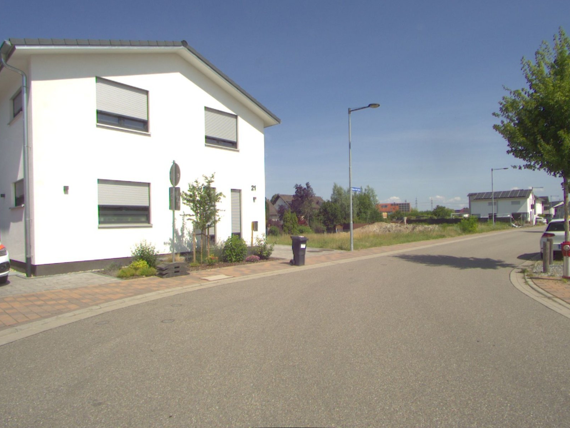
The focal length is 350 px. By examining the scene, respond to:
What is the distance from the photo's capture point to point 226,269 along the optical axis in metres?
10.7

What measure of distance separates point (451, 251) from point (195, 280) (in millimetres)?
12903

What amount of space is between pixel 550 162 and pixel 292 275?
7.60 meters

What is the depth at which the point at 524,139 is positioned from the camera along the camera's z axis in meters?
9.86

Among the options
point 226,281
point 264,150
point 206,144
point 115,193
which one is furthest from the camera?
point 264,150

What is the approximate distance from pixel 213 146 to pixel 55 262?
6724mm

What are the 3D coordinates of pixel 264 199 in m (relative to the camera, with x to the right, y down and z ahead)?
(-0.92, -0.64, 16.00)

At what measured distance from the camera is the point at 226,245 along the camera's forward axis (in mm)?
12390

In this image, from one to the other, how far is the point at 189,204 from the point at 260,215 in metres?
4.65

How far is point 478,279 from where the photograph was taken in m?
9.19

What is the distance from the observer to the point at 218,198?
11.8 meters

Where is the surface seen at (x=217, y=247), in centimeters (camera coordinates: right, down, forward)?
(-245, 116, 1264)

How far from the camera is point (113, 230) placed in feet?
36.4

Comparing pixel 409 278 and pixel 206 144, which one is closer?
pixel 409 278

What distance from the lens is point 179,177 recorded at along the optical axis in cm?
937

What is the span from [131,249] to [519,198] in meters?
84.4

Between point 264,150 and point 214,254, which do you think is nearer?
point 214,254

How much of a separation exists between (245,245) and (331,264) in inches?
122

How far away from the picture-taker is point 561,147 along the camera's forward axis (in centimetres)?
992

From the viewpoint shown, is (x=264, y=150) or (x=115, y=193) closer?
(x=115, y=193)

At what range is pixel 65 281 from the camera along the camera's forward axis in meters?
8.59

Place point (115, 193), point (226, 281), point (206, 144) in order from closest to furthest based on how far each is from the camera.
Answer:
point (226, 281)
point (115, 193)
point (206, 144)

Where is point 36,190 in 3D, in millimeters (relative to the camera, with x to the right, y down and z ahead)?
(-6778, -600, 9656)
